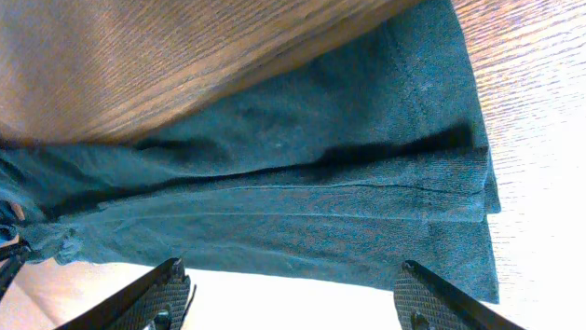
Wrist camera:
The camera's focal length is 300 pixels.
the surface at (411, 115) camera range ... 126 millimetres.
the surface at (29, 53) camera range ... 254 millimetres.
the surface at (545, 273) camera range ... 141 millimetres.
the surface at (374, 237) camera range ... 174 millimetres.
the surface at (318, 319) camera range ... 242 millimetres.
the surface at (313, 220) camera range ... 187 millimetres.
